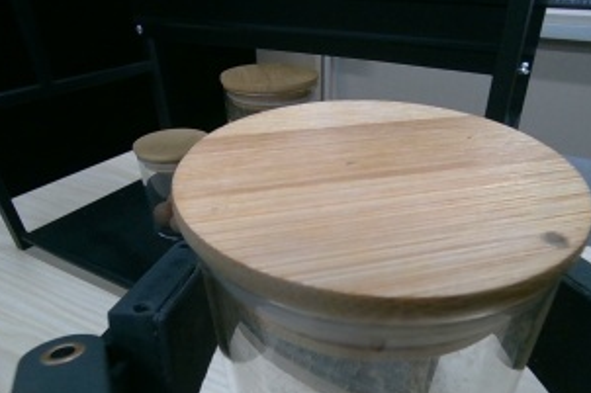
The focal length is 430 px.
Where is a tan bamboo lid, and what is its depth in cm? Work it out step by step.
Pixel: (271, 79)
Endpoints: (222, 79), (316, 79)
Apparent size = 316 − 222 = 94 px
Actual size ≈ 6.3 cm
Distance from the camera = focal length × actual size ÷ apparent size = 430 × 6.3 ÷ 94 = 28.8 cm
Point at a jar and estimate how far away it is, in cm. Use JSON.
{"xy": [161, 147], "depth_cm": 36.9}
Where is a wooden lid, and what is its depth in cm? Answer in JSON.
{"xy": [374, 210], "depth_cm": 5.2}
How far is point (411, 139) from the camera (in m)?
0.07
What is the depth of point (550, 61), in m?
1.31
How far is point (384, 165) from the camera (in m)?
0.06
